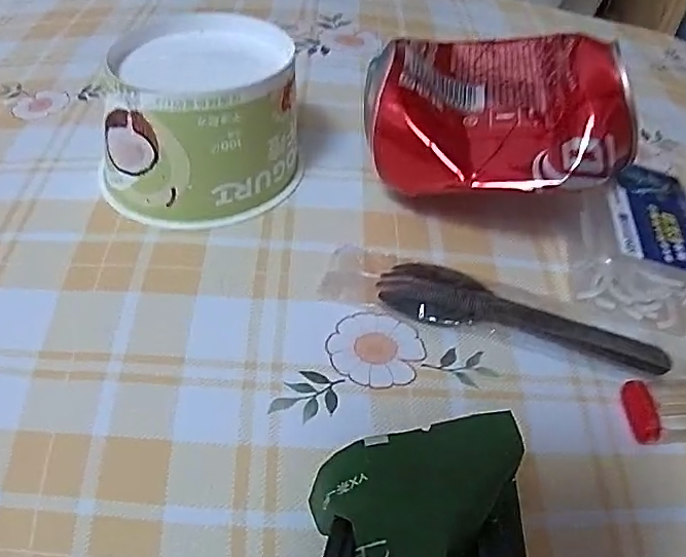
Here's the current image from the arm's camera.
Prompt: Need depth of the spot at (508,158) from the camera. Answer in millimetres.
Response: about 217 millimetres

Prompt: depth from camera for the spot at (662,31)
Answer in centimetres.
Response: about 47.6 centimetres

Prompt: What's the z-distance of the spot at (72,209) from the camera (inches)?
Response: about 9.2 inches

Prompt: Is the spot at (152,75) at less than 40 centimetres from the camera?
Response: yes

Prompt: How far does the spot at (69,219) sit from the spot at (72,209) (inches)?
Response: about 0.2 inches

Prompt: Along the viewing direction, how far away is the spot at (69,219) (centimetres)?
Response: about 22.9 centimetres

